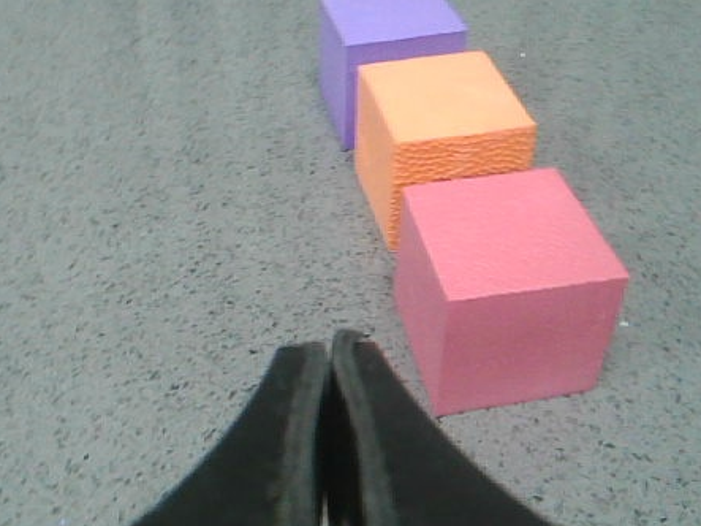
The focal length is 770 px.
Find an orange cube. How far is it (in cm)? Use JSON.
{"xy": [439, 116], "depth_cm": 31.5}
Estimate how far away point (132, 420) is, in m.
0.28
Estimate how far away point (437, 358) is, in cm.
26.0
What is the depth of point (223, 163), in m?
0.39
